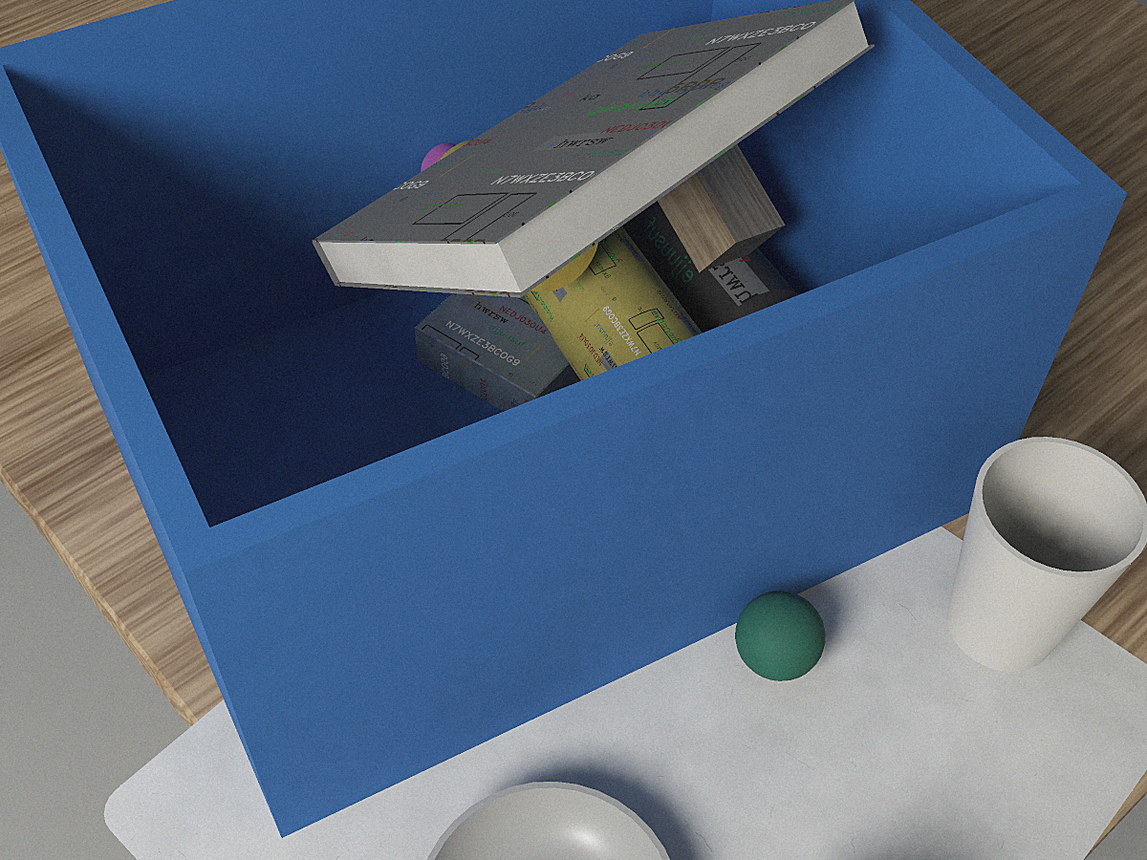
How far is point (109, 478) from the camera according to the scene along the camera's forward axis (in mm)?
744

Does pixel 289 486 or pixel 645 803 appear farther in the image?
pixel 289 486

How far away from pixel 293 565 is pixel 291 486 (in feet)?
0.879

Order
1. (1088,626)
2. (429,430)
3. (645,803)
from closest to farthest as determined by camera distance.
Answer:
(645,803) → (1088,626) → (429,430)

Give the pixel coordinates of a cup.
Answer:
(1051, 526)

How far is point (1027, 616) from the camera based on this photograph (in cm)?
63.1

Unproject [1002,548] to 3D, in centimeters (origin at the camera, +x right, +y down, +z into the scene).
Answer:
(18.6, 5.2, 60.5)

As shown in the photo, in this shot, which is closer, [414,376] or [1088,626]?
[1088,626]

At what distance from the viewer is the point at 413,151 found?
2.492 feet

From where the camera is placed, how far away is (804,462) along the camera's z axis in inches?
23.84

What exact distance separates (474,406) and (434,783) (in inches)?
8.70

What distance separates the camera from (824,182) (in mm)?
752

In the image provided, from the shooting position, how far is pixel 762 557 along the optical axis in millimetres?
655

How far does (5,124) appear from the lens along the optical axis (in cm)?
58.4

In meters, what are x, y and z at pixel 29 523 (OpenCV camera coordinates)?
(-0.625, 0.107, 1.603)

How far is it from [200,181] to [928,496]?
39.9 centimetres

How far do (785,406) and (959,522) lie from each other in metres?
0.219

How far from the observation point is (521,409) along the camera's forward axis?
19.50 inches

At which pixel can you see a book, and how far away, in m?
(590, 154), 0.565 m
